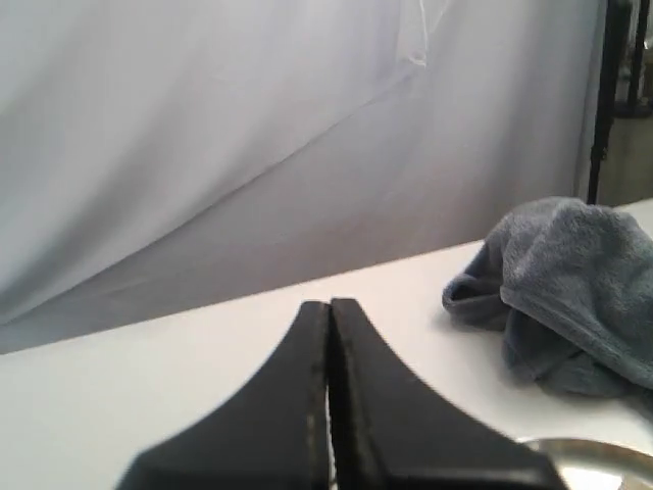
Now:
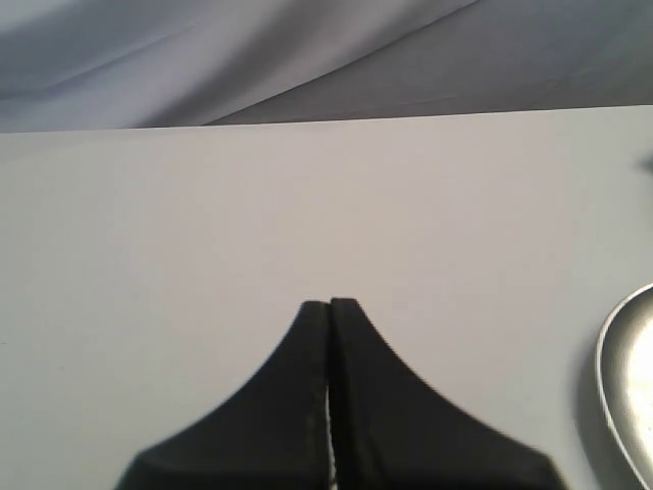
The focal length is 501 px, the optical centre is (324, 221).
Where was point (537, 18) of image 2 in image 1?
[339, 166]
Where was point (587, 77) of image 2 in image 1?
[390, 205]
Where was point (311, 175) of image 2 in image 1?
[150, 391]
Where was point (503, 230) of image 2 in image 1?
hidden
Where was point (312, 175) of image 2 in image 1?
[151, 390]
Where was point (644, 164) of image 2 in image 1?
[437, 319]
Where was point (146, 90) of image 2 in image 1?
out of view
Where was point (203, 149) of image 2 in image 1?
[27, 379]
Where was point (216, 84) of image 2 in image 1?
[38, 268]
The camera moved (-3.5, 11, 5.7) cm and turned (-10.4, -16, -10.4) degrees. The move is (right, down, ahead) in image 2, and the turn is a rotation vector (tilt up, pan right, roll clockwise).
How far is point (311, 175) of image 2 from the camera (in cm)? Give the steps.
In image 1: (150, 391)
Lens distortion: small
Without the rotation = (150, 391) rotated by (10.4, 16, 10.4) degrees = (283, 269)
Disparity in y = 269 - 175 = 94 px
Pixels from centre = 269 - 221 = 48 px
Depth = (focal length × move down - pixels from centre × move ahead) / disparity = (501 × 11 - 48 × 5.7) / 94 = (5511 - 273.6) / 94 = 5237.4 / 94 = 55.7 cm
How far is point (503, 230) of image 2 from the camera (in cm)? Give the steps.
In image 1: hidden, so can't triangulate
Depth ≈ 45.1 cm
